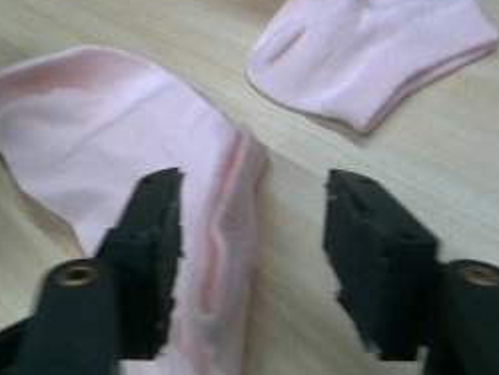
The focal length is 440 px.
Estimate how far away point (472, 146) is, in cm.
14.8
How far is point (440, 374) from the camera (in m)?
0.067
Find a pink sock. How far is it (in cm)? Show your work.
Pixel: (374, 28)
Opposite edges: (262, 34), (498, 34)
Apparent size = 498 − 262 = 236 px
True size ≈ 9.0 cm
Distance = focal length × true size / apparent size = 440 × 9.0 / 236 = 16.8 cm
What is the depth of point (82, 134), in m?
0.191
